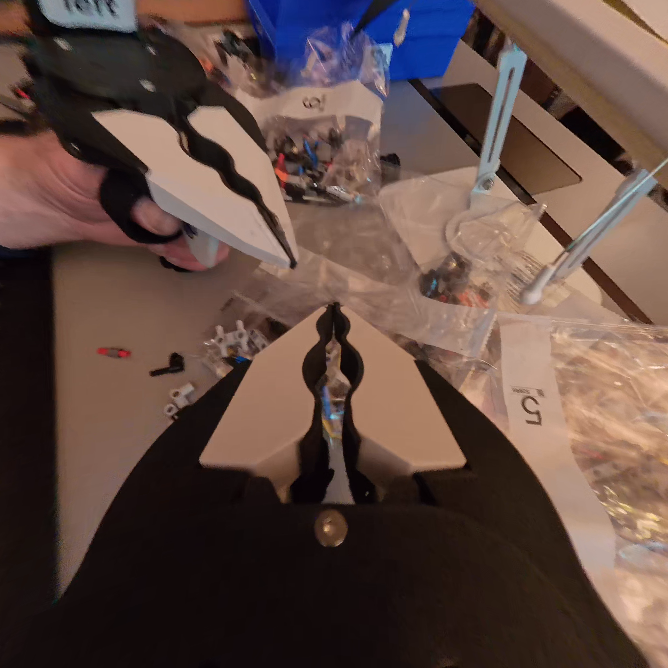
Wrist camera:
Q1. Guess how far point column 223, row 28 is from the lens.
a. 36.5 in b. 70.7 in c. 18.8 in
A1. c

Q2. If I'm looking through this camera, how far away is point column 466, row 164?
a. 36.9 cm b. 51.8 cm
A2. a

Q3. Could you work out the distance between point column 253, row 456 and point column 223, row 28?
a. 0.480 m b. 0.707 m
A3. b

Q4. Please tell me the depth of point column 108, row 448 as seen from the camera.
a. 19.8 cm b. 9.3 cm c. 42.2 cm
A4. a

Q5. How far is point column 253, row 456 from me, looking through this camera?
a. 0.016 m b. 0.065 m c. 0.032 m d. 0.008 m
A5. b

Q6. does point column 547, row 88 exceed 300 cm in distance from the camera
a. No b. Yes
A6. a

